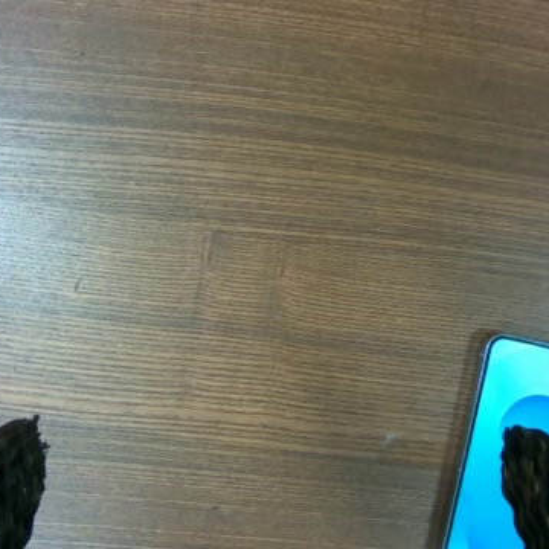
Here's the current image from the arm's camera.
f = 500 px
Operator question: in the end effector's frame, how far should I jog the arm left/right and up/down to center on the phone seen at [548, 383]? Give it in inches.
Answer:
Right: 5 inches, then down: 3 inches
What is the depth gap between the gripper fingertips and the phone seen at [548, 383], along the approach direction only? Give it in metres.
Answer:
0.13 metres
